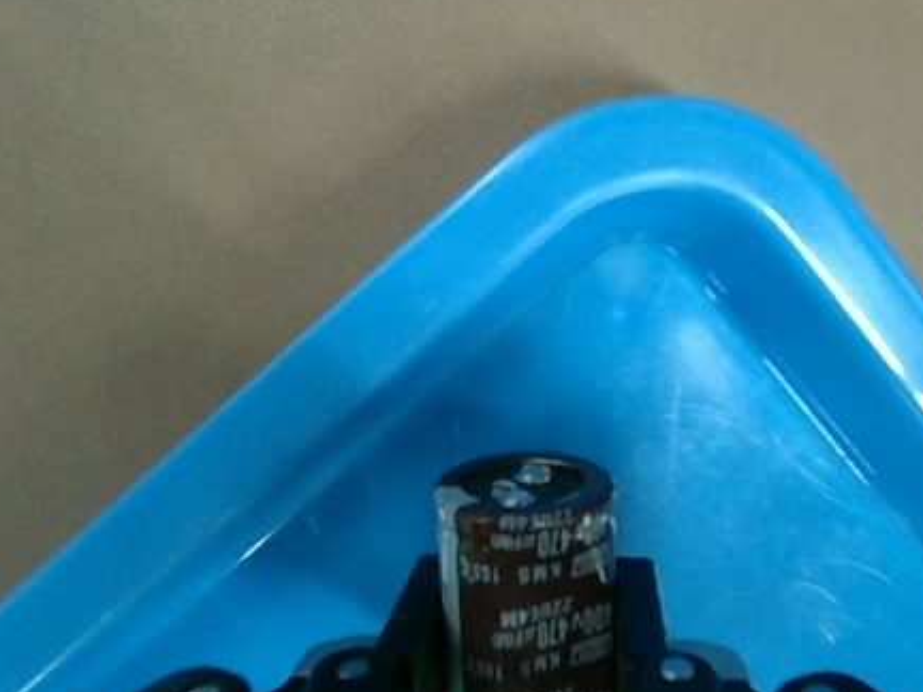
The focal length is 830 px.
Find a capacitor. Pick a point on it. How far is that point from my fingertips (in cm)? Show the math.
Where the fingertips would meet: at (533, 633), depth ≈ 16.4 cm
Capacitor: at (528, 620), depth ≈ 12.5 cm
Ahead = object depth − fingertip depth = 12.5 − 16.4 = -3.9 cm
Right of the fingertips ≈ 0.2 cm
Down from the fingertips ≈ -1.7 cm
Straight-line distance = √(ahead² + right² + down²) = √((-3.9)² + 0.2² + (-1.7)²) = 4.3 cm
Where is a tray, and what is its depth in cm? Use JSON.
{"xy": [902, 379], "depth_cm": 13.3}
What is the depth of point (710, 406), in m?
0.162
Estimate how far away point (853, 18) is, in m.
0.153
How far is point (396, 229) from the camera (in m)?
0.150
